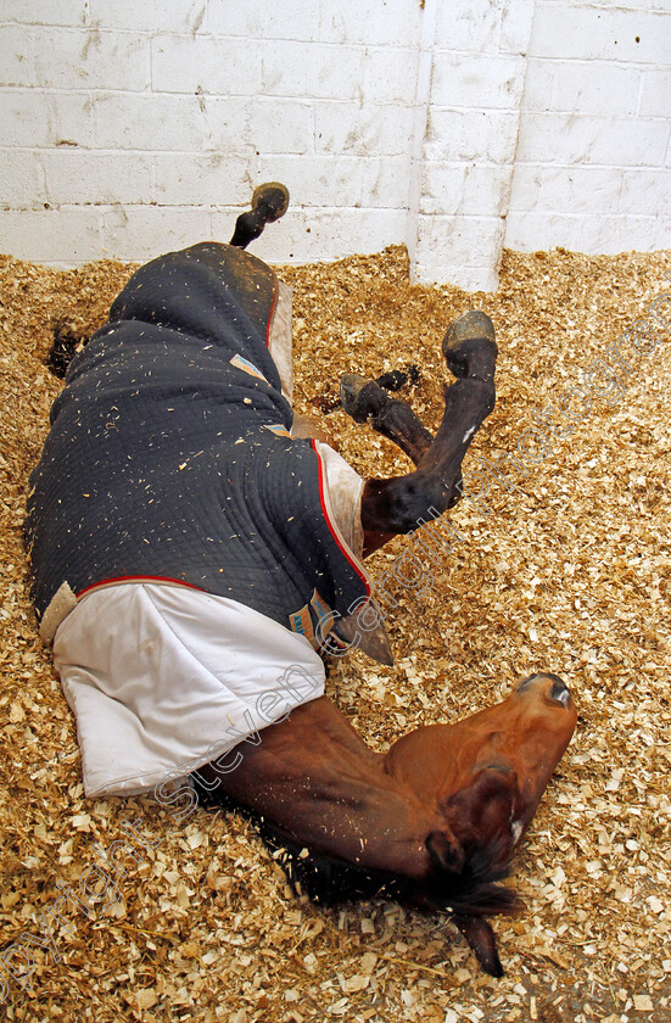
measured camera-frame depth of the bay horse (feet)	8.3
